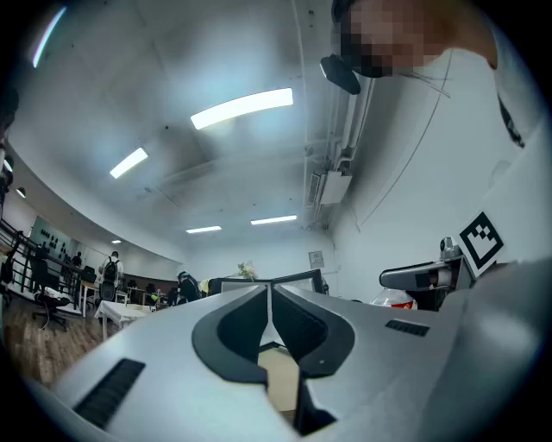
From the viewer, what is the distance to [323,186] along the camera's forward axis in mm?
2512

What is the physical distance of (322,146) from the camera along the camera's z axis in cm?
217.8

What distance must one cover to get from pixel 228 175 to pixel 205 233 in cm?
303.5

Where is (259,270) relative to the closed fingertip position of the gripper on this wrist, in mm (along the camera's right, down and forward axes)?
(-531, 1602, 4031)

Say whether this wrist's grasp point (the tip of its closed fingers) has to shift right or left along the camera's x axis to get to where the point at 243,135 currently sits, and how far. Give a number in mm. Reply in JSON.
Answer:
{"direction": "left", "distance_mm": 577}

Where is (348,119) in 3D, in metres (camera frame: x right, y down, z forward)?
(0.934, -1.298, 1.283)

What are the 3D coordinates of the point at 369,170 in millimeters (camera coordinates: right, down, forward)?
(1741, -929, 1996)

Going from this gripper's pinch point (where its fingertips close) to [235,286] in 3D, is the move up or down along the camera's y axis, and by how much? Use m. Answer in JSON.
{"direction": "down", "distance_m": 0.345}

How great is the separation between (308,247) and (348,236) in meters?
1.495

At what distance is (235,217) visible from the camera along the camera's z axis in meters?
4.214

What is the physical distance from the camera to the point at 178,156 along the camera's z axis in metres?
2.222

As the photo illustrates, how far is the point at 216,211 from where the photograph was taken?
3899 millimetres

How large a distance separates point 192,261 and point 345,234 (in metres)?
5.401

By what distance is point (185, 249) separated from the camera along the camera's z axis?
465.6cm

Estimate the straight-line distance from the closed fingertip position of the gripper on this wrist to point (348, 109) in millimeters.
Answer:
2001

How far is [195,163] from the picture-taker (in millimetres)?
2441

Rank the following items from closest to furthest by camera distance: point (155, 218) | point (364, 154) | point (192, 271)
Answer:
1. point (364, 154)
2. point (155, 218)
3. point (192, 271)

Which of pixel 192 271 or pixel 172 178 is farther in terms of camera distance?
pixel 192 271

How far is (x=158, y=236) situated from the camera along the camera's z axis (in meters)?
3.534

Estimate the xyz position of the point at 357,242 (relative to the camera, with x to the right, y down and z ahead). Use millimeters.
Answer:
(1914, 494, 2700)

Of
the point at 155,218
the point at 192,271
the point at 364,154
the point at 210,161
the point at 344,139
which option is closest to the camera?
the point at 344,139

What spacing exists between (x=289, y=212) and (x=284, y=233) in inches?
33.49

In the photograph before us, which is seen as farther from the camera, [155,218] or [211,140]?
[155,218]

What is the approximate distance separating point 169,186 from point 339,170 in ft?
12.621

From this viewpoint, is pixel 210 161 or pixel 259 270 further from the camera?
pixel 259 270

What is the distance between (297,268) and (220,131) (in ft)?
13.722

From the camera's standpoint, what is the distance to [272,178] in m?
2.999
